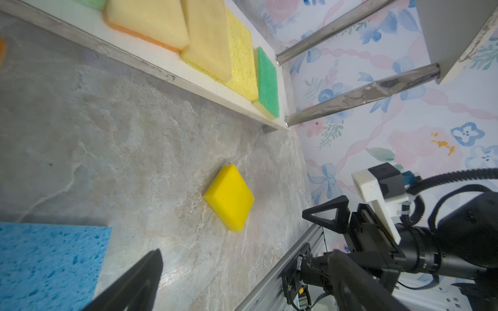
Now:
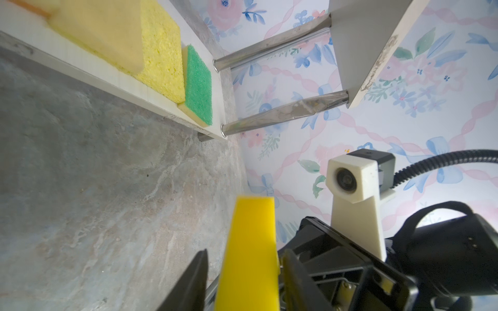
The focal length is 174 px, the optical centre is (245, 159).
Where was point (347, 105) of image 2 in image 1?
[437, 80]
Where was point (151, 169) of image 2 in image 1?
[231, 158]
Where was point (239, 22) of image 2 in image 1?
[297, 9]
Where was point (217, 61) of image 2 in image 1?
[279, 55]
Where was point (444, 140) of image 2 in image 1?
out of view
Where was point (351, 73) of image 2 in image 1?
[445, 43]
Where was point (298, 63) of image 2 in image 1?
[366, 38]
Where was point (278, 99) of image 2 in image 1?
[341, 83]
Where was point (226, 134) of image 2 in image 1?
[289, 125]
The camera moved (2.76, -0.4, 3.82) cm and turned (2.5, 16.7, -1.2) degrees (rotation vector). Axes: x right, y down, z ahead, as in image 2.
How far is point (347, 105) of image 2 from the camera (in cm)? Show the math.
In image 1: (437, 80)
Lens distortion: small
Without the rotation = (437, 80) rotated by (-2.5, -16.7, 1.2) degrees = (349, 107)
Parallax in x = 349 - 347 = 2 px, too small to triangulate
Estimated depth ≈ 34.5 cm
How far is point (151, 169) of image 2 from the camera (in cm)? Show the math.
In image 1: (231, 158)
Lens distortion: small
Without the rotation = (231, 158) rotated by (-2.5, -16.7, 1.2) degrees = (177, 165)
Parallax in x = 177 - 151 = 26 px
Pixels from centre = 177 - 245 = -68 px
Depth = (focal length · move right - pixels from centre · move ahead) / parallax = (174 · 2.76 - (-68) · 3.82) / 26 = (480.24 - (-259.76)) / 26 = 740 / 26 = 28.5 cm
